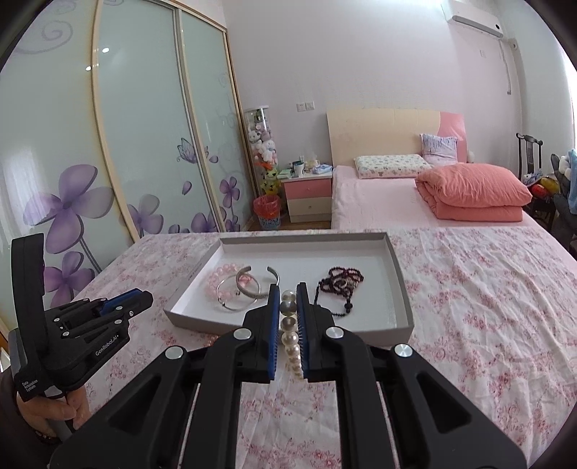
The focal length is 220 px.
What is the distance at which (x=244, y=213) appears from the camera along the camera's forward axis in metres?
2.194

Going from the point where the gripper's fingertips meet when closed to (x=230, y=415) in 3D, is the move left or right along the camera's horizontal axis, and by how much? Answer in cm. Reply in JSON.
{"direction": "left", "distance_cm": 1.7}

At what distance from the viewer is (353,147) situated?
6.457ft

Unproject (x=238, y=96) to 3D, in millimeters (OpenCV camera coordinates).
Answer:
(-523, -1457, 1993)

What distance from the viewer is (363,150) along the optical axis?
1.959 metres

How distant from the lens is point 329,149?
2.106 m

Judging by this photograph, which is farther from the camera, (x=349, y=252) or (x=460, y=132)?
(x=460, y=132)

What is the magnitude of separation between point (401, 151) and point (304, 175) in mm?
1003

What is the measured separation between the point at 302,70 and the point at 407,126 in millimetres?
1157

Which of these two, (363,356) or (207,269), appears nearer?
(363,356)

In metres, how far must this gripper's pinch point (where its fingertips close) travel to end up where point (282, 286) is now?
0.209

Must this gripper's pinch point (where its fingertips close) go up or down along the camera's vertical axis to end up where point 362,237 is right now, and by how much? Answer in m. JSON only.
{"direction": "up", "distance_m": 0.031}

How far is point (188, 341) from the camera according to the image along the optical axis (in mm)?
259

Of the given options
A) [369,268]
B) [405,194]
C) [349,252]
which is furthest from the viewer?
[405,194]

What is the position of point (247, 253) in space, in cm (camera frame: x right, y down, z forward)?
(-7.9, 3.8, 43.0)

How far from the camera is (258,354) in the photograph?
7.2 cm

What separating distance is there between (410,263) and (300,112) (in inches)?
81.99

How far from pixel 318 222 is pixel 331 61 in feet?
5.367

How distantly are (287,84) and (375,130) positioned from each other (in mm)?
980

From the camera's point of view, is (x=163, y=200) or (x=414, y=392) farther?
(x=163, y=200)

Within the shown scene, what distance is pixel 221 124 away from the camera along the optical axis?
1.752 metres

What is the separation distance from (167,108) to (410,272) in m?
1.535

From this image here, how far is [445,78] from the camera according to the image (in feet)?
4.631

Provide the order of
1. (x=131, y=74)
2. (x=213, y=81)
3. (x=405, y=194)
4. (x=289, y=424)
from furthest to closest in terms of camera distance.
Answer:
(x=213, y=81)
(x=405, y=194)
(x=131, y=74)
(x=289, y=424)

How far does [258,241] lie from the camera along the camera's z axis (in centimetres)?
42.7

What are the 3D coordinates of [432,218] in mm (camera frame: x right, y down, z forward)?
(779, -83, 1020)

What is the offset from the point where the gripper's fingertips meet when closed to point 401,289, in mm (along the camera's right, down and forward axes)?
(145, 34, 124)
